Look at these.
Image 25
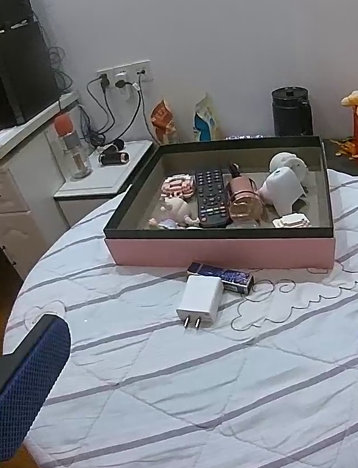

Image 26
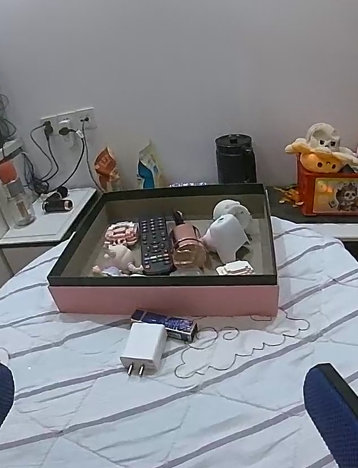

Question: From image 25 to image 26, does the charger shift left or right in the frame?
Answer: Left

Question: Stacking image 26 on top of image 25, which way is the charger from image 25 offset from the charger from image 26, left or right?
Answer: Right

